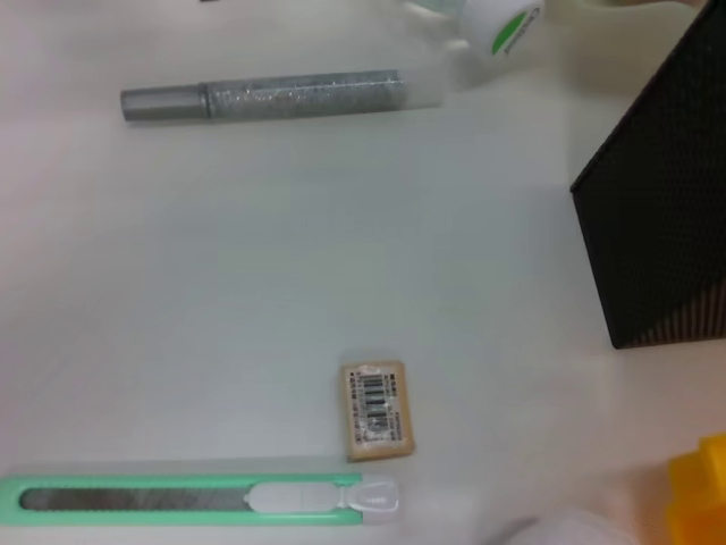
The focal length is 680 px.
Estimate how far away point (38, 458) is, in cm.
22.8
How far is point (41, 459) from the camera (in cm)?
22.7
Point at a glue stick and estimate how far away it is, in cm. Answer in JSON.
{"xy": [268, 95], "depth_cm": 27.7}
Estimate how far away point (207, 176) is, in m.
0.273
